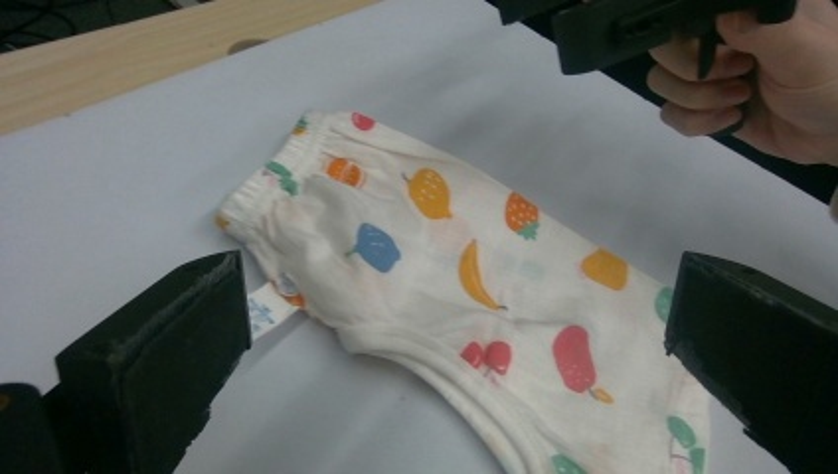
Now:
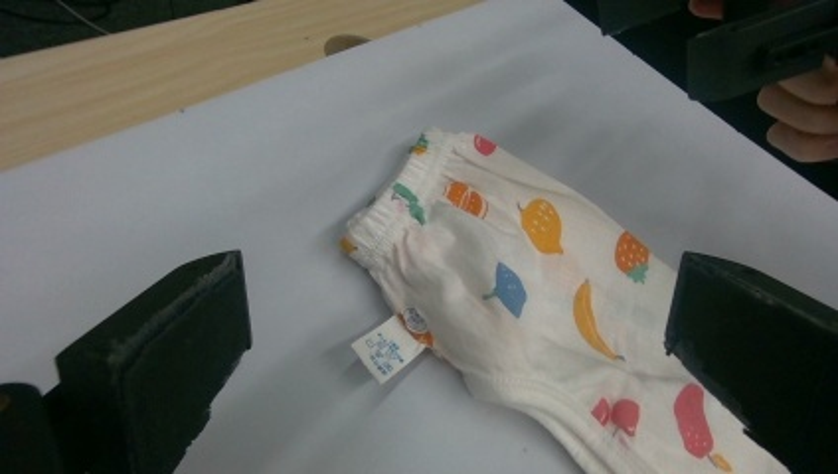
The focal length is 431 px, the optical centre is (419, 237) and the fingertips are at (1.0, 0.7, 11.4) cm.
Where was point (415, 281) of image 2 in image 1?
[283, 247]
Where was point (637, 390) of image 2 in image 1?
[508, 331]
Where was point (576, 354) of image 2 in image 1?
[452, 305]
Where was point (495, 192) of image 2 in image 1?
[377, 165]
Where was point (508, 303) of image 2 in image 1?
[371, 258]
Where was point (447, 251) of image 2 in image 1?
[318, 219]
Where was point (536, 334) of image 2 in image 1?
[409, 289]
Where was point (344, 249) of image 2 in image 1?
[220, 226]
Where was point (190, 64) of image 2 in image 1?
[89, 74]
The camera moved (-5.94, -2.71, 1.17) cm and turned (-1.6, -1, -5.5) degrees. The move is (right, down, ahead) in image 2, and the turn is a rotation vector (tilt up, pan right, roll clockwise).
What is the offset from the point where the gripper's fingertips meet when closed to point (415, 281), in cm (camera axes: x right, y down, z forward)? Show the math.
In image 1: (283, 247)
Lens distortion: small
With the camera's turn undone = (283, 247) rotated by (1.6, 1, 5.5) degrees = (291, 222)
Shift in x = 291 - 415 = -124 px
Pixels from centre = 291 - 419 = -128 px
Depth = (focal length * move right - pixels from centre * move ahead) / shift = (431 * (-5.94) - (-128) * 1.17) / (-124) = (-2560.14 - (-149.76)) / (-124) = -2410.38 / (-124) = 19.4 cm
Right of the camera = (x - centre x) * depth / focal length = (415 - 419) * 19.4 / 431 = -0.2 cm
Down from the camera = (y - centre y) * depth / focal length = (281 - 237) * 19.4 / 431 = 2.0 cm
Offset = (right, down, depth) - fingertips = (-0.2, 2.0, 19.4) - (1.0, 0.7, 11.4) = (-1.2, 1.3, 8.0) cm
If I closed now, would that point be between the fingertips? no
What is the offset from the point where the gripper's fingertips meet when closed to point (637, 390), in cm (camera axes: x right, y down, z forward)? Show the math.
In image 1: (508, 331)
Lens distortion: small
With the camera's turn undone = (508, 331) rotated by (1.6, 1, 5.5) degrees = (506, 327)
Shift in x = 506 - 637 = -131 px
Pixels from centre = 506 - 419 = 87 px
Depth = (focal length * move right - pixels from centre * move ahead) / shift = (431 * (-5.94) - 87 * 1.17) / (-131) = (-2560.14 - 101.79) / (-131) = -2661.93 / (-131) = 20.3 cm
Right of the camera ≈ 10.4 cm
Down from the camera ≈ 7.3 cm
Offset = (right, down, depth) - fingertips = (10.4, 7.3, 20.3) - (1.0, 0.7, 11.4) = (9.4, 6.6, 8.9) cm
If I closed now, would that point be between the fingertips? no
